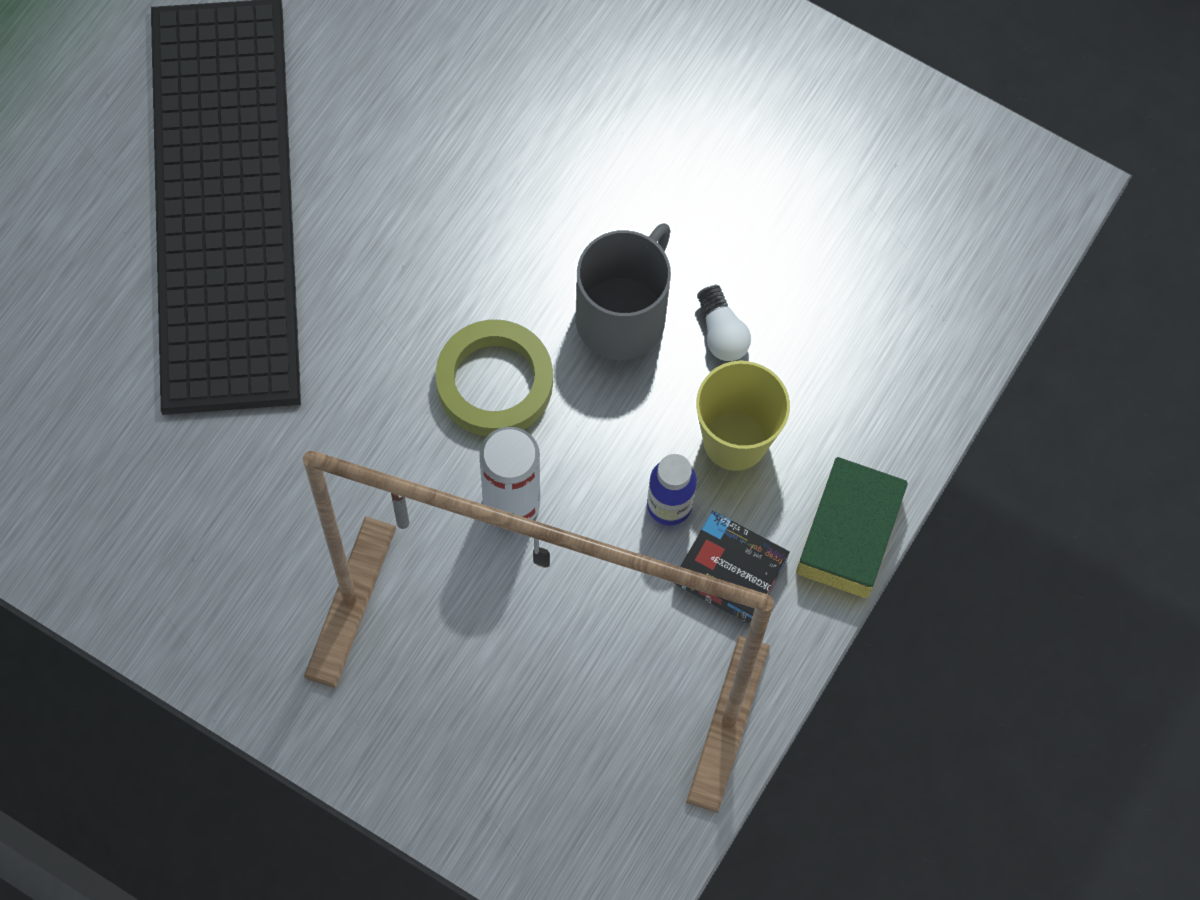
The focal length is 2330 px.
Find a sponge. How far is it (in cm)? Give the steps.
Location: (852, 527)
Edges: (832, 585), (872, 469)
Span in pixels = sqrt((872 - 832)**2 + (585 - 469)**2) = 123 px
True span ~ 11.4 cm
Distance = focal length * true span / span in pixels = 2330 * 11.4 / 123 = 216.0 cm
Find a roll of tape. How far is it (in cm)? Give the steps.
Location: (486, 338)
Edges: (437, 387), (551, 365)
Span in pixels = sqrt((551 - 437)**2 + (387 - 365)**2) = 116 px
True span ~ 10.9 cm
Distance = focal length * true span / span in pixels = 2330 * 10.9 / 116 = 218.9 cm
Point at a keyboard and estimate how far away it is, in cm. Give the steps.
Location: (223, 208)
Edges: (156, 209), (291, 203)
Span in pixels = sqrt((291 - 156)**2 + (209 - 203)**2) = 135 px
True span ~ 13.0 cm
Distance = focal length * true span / span in pixels = 2330 * 13.0 / 135 = 224.4 cm
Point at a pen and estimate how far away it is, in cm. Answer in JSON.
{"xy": [400, 511], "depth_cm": 181.1}
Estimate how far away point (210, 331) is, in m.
2.20
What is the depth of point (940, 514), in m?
2.99
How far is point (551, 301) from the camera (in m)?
2.23
